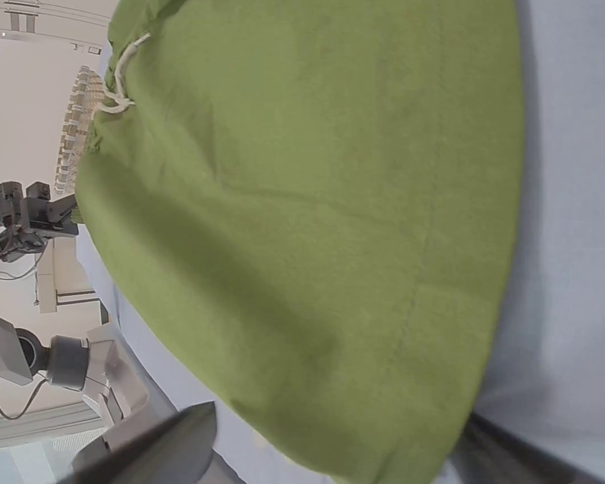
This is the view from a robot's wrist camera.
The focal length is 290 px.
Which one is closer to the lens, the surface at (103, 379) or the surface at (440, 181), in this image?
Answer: surface at (440, 181)
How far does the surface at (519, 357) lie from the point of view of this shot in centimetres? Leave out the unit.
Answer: 6.0
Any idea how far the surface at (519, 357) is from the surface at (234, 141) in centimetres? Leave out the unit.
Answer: 13.9
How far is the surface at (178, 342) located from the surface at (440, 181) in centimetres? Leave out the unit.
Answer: 13.9
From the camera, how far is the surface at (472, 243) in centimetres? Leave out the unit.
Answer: 6.7
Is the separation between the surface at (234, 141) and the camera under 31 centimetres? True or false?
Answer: true
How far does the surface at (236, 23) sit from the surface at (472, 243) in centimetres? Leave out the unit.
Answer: 16.3
